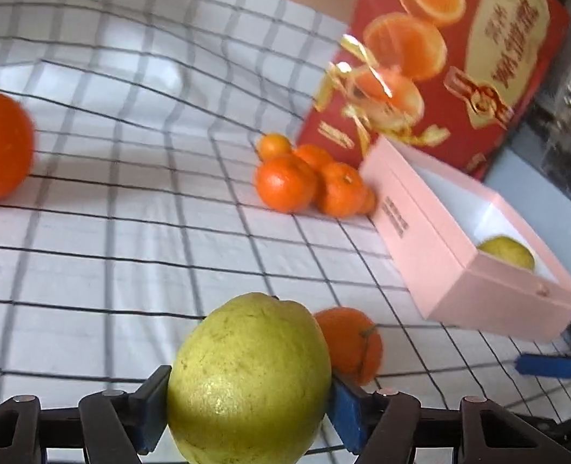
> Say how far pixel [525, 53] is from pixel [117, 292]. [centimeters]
approximately 51.2 cm
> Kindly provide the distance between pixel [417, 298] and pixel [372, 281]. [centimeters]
approximately 4.0 cm
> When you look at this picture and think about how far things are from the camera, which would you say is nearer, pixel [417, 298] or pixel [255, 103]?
pixel [417, 298]
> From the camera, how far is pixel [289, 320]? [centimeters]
approximately 12.1 cm
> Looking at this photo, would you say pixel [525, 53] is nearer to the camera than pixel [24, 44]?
no
